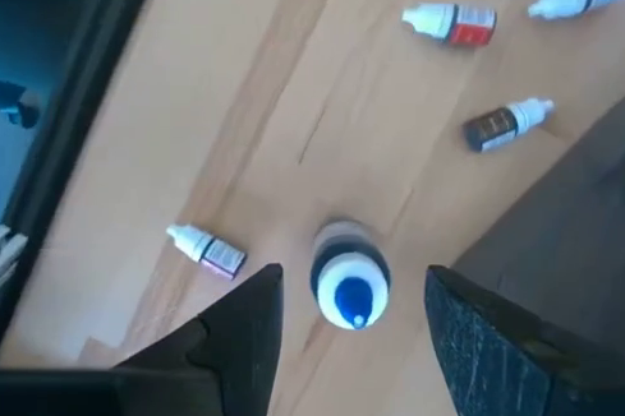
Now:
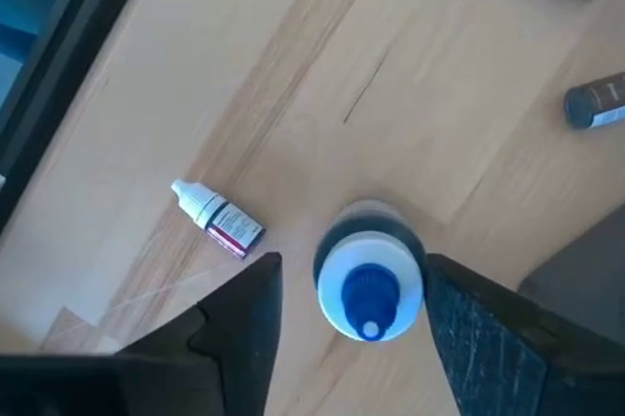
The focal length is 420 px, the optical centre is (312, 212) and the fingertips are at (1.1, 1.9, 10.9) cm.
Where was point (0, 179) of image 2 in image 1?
[23, 239]
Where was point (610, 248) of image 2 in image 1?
[511, 236]
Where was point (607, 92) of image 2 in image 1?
[489, 125]
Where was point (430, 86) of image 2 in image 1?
[362, 126]
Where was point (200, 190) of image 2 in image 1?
[191, 231]
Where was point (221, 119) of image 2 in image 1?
[201, 171]
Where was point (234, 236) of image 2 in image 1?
[223, 264]
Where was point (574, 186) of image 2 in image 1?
[478, 194]
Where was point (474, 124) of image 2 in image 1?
[399, 153]
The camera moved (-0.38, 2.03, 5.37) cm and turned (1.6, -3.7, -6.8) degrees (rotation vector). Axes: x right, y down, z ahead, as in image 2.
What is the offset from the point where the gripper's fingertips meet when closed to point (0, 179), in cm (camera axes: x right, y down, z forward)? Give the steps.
Same point in image 1: (23, 239)
Lens distortion: small
Corrected for the turn = (23, 239) rotated by (-1.6, 3.7, 6.8) degrees = (59, 218)
Parallax in x = 59 - 0 = 59 px
Pixels from centre = 59 - 312 = -253 px
Depth = (focal length * move right - pixels from centre * move ahead) / parallax = (420 * (-0.38) - (-253) * 5.37) / 59 = (-159.6 - (-1358.61)) / 59 = 1199.01 / 59 = 20.3 cm
Right of the camera: about -15.3 cm
Down from the camera: about -1.6 cm
From the fingertips = (right, down, depth) - fingertips = (-15.3, -1.6, 20.3) - (1.1, 1.9, 10.9) = (-16.4, -3.5, 9.4) cm
Would the fingertips close on that exact spot? no
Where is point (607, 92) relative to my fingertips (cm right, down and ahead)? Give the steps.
Same point in image 1: (489, 125)
Lens distortion: small
Corrected for the turn = (489, 125) rotated by (-1.6, 3.7, 6.8) degrees = (530, 158)
Parallax in x = 530 - 607 = -77 px
Pixels from centre = 530 - 312 = 218 px
Depth = (focal length * move right - pixels from centre * move ahead) / parallax = (420 * (-0.38) - 218 * 5.37) / (-77) = (-159.6 - 1170.66) / (-77) = -1330.26 / (-77) = 17.3 cm
Right of the camera: about 12.3 cm
Down from the camera: about -5.0 cm
From the fingertips = (right, down, depth) - fingertips = (12.3, -5.0, 17.3) - (1.1, 1.9, 10.9) = (11.2, -6.9, 6.4) cm
Would the fingertips close on that exact spot? no
